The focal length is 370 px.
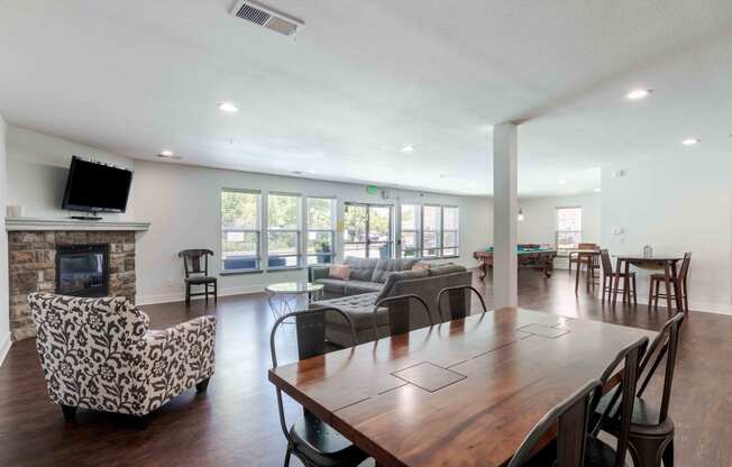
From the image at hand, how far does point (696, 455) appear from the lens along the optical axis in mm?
2105

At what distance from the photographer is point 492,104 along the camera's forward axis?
3.51 metres

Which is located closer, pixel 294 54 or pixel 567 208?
pixel 294 54

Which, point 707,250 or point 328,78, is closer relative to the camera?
point 328,78

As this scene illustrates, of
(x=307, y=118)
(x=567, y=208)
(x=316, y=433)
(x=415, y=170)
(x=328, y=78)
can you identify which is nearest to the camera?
(x=316, y=433)

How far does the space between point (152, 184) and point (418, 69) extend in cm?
558

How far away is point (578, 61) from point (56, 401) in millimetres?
4286

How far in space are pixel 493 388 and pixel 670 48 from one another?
2558mm

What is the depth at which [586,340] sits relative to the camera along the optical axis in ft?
6.29

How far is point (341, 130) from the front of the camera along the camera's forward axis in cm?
447

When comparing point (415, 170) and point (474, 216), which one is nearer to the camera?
point (415, 170)

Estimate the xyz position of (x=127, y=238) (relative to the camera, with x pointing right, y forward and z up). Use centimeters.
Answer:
(-377, 591, -8)

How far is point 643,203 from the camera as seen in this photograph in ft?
21.0

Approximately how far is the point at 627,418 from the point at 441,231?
10.8 metres

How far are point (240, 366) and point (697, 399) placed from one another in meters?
3.72

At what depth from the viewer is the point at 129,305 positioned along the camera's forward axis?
2316 mm

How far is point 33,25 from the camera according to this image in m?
2.21

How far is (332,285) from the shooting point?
6094 mm

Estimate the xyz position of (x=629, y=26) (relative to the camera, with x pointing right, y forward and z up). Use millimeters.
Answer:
(1525, 2164, 1200)

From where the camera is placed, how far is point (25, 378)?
3.22 metres

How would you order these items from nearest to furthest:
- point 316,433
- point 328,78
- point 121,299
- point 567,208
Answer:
point 316,433
point 121,299
point 328,78
point 567,208

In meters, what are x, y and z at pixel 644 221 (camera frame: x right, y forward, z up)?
(4.78, 6.41, 0.20)

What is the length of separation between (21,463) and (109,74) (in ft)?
8.63
